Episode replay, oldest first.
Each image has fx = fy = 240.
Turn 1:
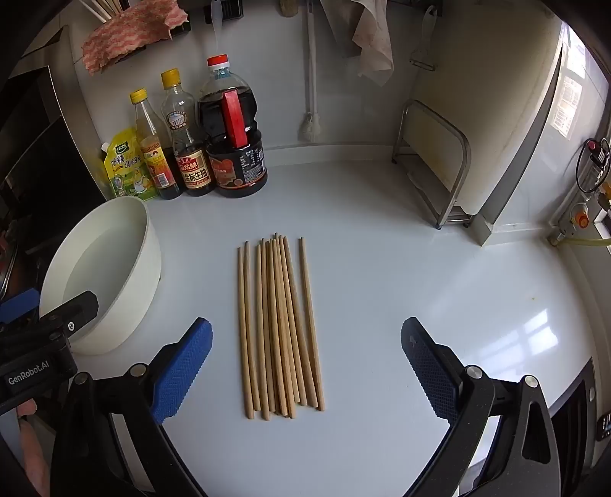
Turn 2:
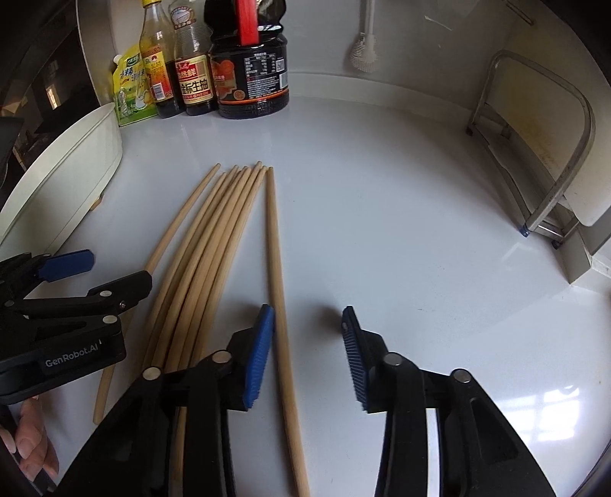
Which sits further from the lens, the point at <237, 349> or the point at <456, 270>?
point at <456, 270>

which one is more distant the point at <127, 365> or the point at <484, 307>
point at <484, 307>

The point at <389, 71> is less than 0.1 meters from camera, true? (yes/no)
no

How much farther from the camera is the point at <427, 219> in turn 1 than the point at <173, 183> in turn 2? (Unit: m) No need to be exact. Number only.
0.18

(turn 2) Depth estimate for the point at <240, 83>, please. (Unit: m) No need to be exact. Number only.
0.21

